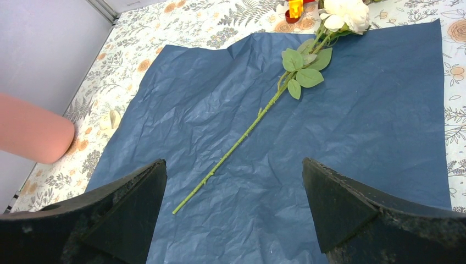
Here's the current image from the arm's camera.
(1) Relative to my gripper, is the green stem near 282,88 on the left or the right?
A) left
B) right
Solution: B) right
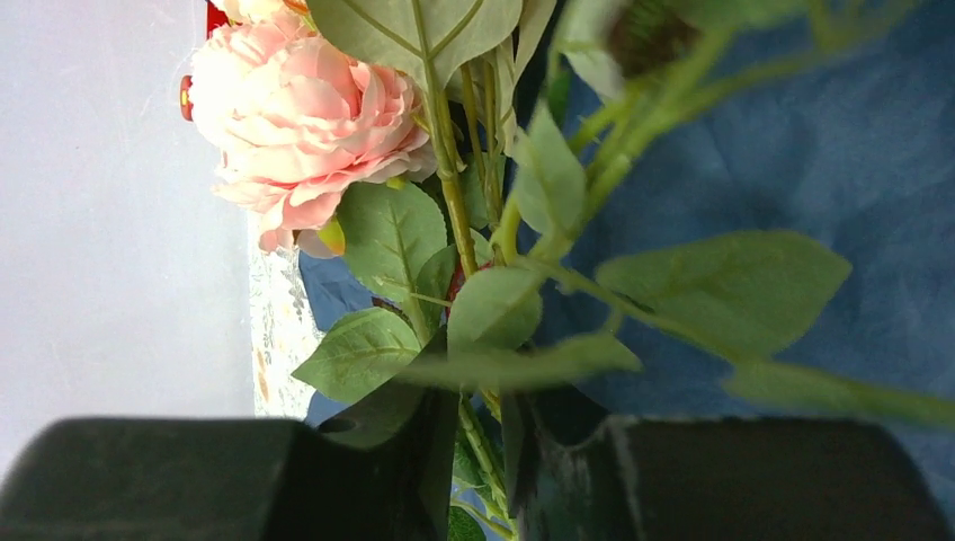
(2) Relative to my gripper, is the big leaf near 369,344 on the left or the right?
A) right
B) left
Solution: B) left
